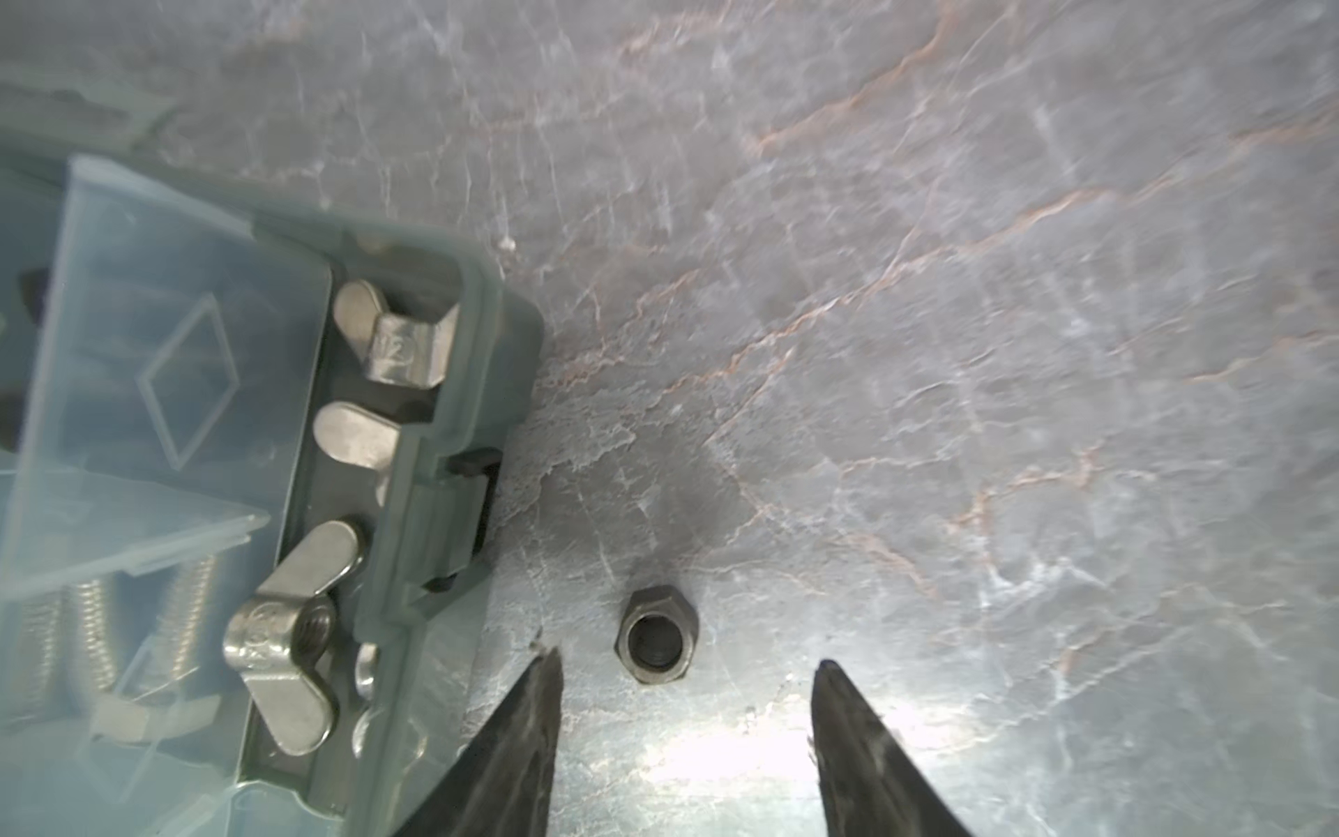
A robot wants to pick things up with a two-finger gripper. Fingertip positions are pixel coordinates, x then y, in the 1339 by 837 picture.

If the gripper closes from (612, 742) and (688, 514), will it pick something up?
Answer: Yes

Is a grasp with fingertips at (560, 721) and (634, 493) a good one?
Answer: No

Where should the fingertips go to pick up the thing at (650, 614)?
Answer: [[583, 615], [733, 648]]

